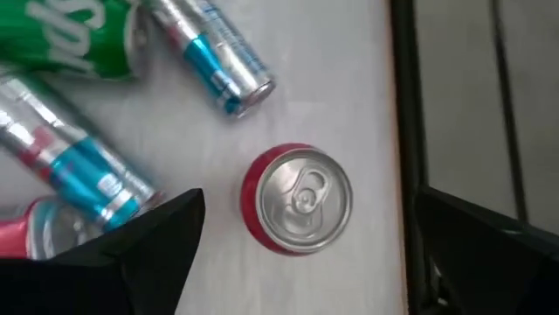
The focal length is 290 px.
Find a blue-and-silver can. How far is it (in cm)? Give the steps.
Position in the image: (210, 44)
Edge pixels: (189, 61), (234, 27)
Size in pixels = sqrt((234 - 189)^2 + (61 - 27)^2) = 56 px
Real size: about 4.7 cm
Distance from the camera = focal length * real size / size in pixels = 290 * 4.7 / 56 = 24.3 cm
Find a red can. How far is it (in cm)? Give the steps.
Position in the image: (295, 192)
Edge pixels: (271, 249), (320, 150)
Size in pixels = sqrt((320 - 271)^2 + (249 - 150)^2) = 110 px
Real size: about 6.2 cm
Distance from the camera = focal length * real size / size in pixels = 290 * 6.2 / 110 = 16.3 cm
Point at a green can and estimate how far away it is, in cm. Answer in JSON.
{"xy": [80, 38], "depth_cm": 19.1}
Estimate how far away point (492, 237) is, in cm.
7.4
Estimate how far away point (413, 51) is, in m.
0.317
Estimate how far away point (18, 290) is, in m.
0.037
